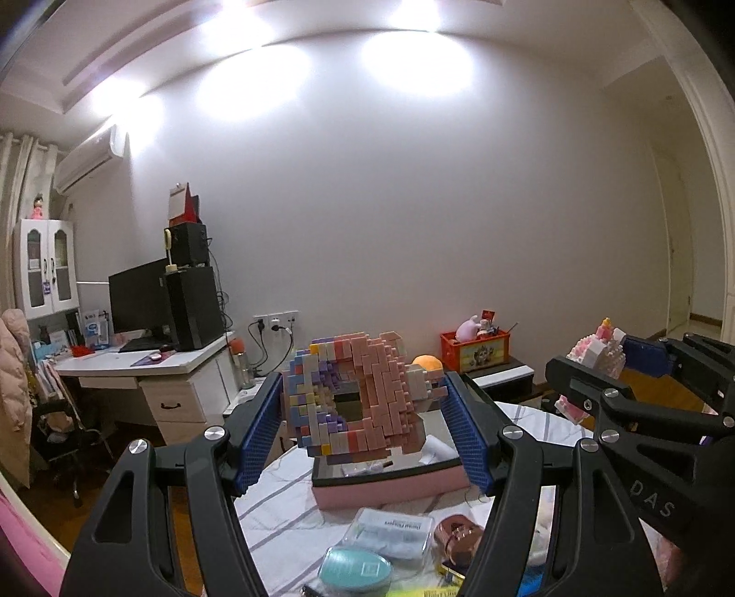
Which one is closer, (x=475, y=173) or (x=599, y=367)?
(x=599, y=367)

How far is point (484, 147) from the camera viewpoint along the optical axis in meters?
1.365

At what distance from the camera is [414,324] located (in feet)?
4.843

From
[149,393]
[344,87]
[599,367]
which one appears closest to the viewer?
[599,367]

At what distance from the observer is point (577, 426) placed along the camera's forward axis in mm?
328

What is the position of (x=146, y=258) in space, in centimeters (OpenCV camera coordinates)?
(-131.2, -26.9, 135.8)

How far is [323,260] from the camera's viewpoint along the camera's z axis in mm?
1409

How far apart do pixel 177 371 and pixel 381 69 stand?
74.61 inches

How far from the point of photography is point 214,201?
133.6 centimetres

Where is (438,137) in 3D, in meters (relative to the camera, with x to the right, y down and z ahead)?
(0.433, -0.916, 1.347)

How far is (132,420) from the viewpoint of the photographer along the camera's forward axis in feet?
5.050

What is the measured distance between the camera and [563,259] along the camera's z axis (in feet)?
4.846

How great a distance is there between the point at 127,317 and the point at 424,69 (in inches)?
91.16

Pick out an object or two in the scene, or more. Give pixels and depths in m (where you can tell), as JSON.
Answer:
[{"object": "round table", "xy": [285, 501], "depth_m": 0.305}, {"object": "clear plastic box", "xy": [391, 533]}, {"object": "teal case", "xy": [356, 570]}]

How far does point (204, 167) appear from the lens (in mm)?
1304

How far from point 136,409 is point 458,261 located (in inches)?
96.71

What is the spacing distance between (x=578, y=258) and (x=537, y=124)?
96.1cm

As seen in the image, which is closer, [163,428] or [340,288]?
[163,428]
